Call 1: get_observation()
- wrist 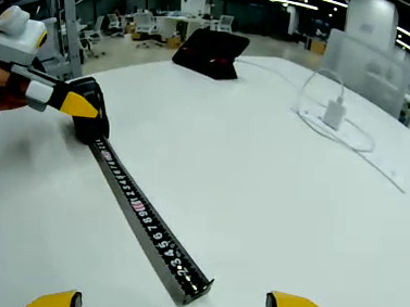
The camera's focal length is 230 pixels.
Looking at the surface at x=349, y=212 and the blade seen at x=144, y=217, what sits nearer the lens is the blade seen at x=144, y=217.
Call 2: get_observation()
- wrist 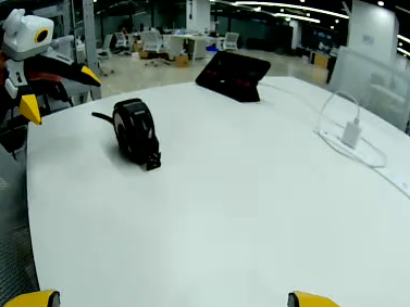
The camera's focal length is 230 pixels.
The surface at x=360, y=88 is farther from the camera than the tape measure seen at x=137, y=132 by 65.5cm.
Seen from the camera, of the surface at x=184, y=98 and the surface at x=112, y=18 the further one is the surface at x=112, y=18.
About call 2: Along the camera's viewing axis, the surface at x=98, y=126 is 43.8cm out.
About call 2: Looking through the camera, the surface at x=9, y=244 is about 18.4cm away.
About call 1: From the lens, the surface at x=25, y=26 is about 19.0cm away.
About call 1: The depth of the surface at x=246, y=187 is 26.3cm.
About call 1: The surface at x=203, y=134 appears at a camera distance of 34.5cm.
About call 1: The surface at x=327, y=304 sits 15.4cm from the camera.
